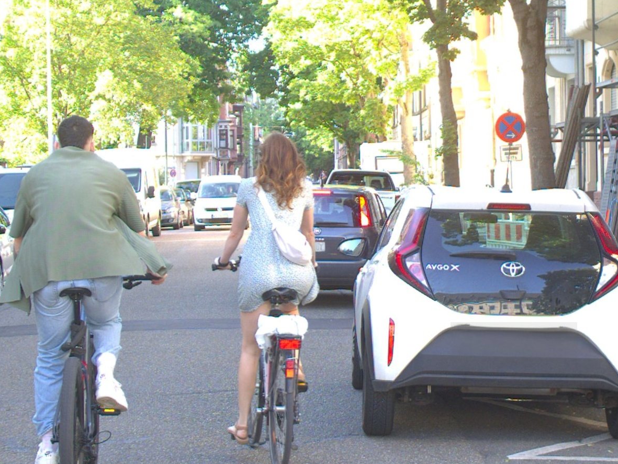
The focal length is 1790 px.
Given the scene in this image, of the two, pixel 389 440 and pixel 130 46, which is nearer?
pixel 389 440

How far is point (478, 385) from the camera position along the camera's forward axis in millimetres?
10372

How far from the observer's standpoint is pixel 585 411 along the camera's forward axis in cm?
1090

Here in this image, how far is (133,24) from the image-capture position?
67.8 meters

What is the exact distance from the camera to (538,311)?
1041 cm

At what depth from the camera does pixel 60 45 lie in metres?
67.2

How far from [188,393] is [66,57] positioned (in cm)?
5481

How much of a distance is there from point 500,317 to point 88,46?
61.3 m

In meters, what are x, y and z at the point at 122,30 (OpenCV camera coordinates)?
(-7.01, -7.53, 67.54)

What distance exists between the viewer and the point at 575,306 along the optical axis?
34.2 ft

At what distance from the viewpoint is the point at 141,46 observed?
222 feet

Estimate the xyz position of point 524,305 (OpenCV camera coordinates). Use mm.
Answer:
(1250, 421, 10363)

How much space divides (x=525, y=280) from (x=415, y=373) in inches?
33.1

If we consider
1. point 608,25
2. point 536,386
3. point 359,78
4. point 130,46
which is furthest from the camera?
point 359,78

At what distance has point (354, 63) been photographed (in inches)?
2810

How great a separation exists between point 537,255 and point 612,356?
72 centimetres

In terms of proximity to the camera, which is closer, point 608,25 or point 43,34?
point 608,25

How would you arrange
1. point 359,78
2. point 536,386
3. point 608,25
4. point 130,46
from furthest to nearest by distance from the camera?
point 359,78 > point 130,46 > point 608,25 > point 536,386

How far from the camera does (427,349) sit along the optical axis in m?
10.4

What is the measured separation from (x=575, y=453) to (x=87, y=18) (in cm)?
5793

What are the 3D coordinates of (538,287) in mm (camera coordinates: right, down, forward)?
(1339, 319, 10421)

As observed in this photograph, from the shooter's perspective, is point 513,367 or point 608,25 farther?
point 608,25

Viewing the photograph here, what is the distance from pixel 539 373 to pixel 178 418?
9.41ft
